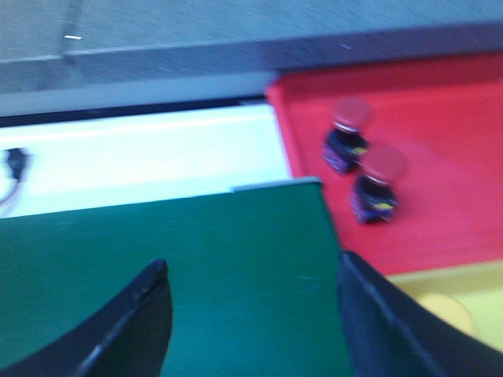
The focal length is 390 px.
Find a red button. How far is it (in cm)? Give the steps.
Location: (385, 164)
Edge pixels: (364, 154), (403, 173)
Size in the image = sqrt((403 - 364)^2 + (173 - 154)^2) = 43 px
Physical size ≈ 3.5 cm
Distance = focal length * physical size / size in the image = 390 * 3.5 / 43 = 31.7 cm
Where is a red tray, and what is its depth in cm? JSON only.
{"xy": [437, 106], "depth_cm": 47.1}
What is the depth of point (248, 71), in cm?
43.2
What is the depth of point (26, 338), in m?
0.26
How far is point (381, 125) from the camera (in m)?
0.46
